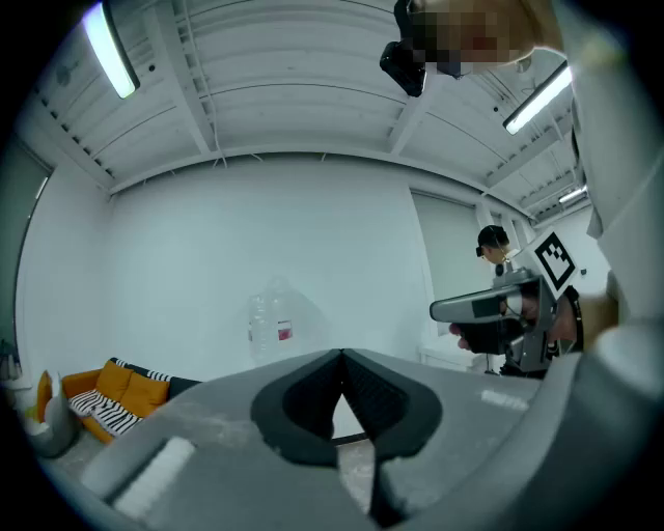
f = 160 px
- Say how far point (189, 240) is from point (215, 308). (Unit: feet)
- 2.2 feet
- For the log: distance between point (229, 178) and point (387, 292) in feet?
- 6.1 feet
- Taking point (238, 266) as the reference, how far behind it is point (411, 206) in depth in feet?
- 1.3 feet
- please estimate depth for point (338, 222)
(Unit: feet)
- 4.4 feet
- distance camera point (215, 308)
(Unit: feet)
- 3.4 feet
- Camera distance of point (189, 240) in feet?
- 3.6 feet
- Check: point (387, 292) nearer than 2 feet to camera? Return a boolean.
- false
